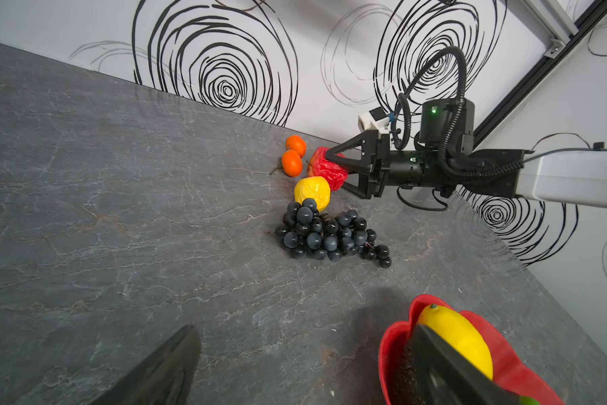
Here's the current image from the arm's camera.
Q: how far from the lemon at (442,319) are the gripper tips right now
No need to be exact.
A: Around 20 cm, I'd say.
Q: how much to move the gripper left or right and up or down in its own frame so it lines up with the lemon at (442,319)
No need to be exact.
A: You'd move 14 cm right and 11 cm down.
